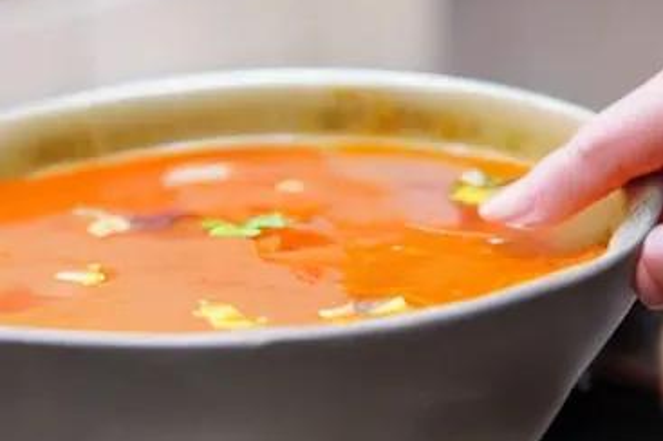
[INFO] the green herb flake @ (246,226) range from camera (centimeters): 68.1
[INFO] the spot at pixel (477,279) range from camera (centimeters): 63.6
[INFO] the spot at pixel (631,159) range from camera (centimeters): 64.8
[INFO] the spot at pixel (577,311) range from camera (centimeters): 58.9
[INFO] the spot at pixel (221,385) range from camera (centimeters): 54.9
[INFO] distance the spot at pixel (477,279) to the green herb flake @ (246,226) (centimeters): 8.1
